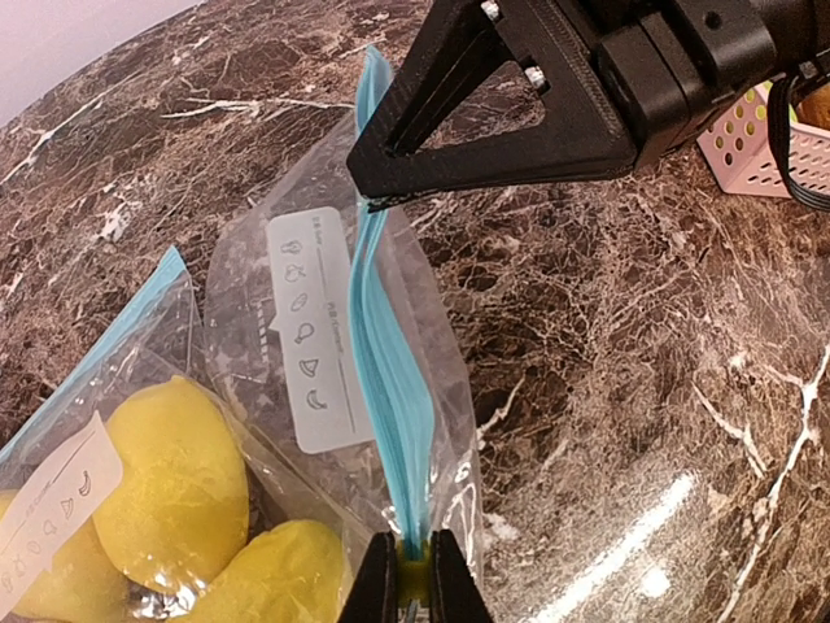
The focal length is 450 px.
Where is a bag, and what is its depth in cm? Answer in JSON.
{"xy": [280, 245], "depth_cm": 15.4}
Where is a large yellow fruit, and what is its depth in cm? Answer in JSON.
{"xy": [171, 526], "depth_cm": 12.1}
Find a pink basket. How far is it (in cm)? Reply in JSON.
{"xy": [735, 148], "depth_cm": 21.9}
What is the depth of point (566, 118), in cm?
8.5
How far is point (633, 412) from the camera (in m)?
0.19
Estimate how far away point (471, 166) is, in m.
0.11
